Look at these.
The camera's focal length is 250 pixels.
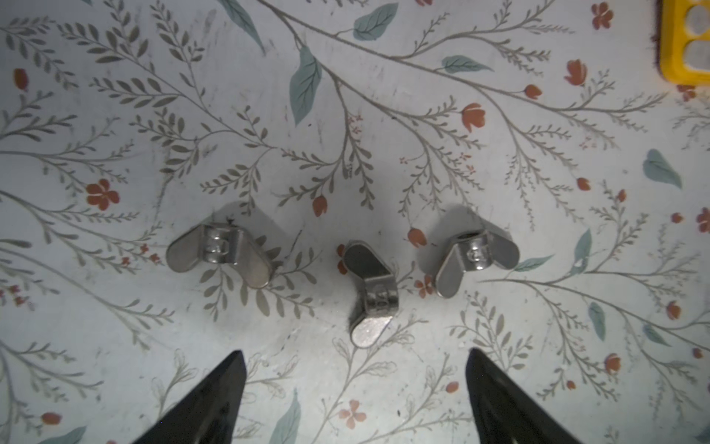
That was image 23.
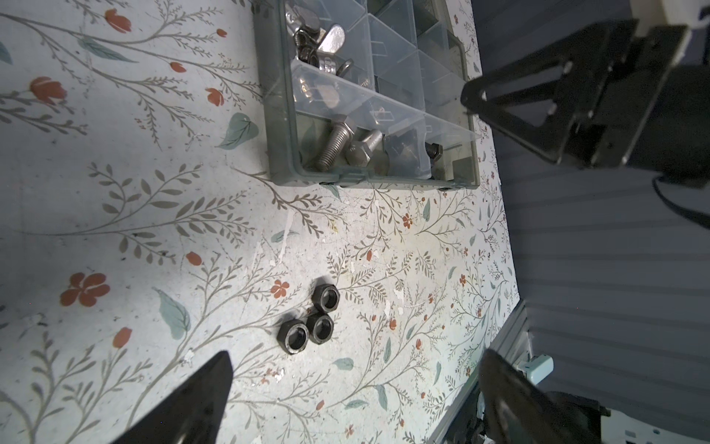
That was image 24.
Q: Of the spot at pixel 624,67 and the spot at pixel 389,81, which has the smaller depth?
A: spot at pixel 624,67
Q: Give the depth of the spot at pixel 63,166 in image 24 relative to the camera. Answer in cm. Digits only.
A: 12.4
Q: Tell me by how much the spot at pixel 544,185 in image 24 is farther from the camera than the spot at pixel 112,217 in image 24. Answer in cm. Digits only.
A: 40.8
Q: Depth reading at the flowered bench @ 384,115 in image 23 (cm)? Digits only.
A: 14.1
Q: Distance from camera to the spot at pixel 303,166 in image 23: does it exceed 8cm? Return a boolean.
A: True
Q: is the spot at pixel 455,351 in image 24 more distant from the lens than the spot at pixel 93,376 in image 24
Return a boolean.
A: True
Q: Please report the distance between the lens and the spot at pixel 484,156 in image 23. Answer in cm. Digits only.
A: 14.7
